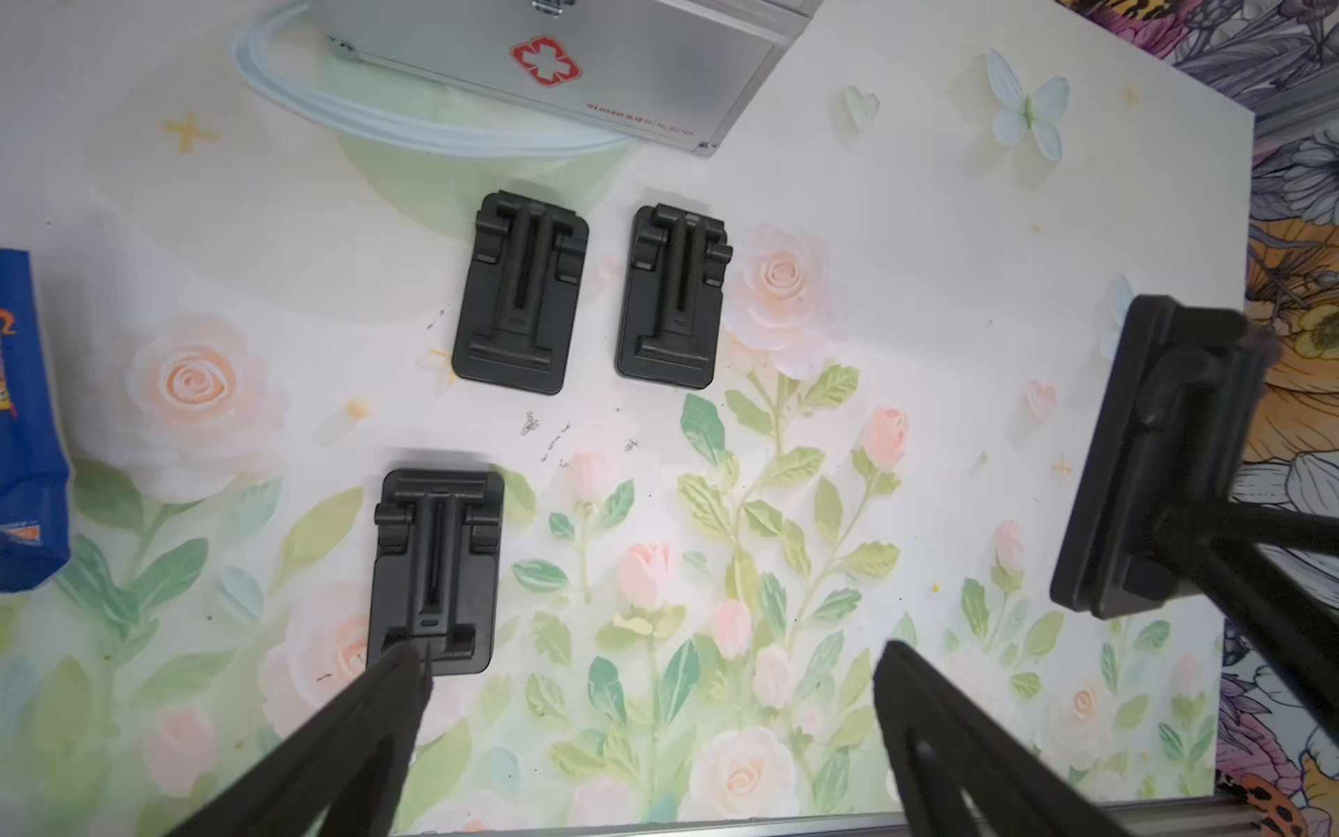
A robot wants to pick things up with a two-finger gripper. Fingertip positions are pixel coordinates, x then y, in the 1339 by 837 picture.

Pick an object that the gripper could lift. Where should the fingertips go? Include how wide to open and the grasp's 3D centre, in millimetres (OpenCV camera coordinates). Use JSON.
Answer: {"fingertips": [[451, 279], [591, 313]], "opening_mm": 90, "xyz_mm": [-87, -67, 309]}

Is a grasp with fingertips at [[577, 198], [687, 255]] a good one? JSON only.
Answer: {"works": false, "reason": "finger_hits_object"}

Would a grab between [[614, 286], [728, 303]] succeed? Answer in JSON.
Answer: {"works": true}

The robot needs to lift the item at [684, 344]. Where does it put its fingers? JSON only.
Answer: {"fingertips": [[612, 286], [730, 312]]}

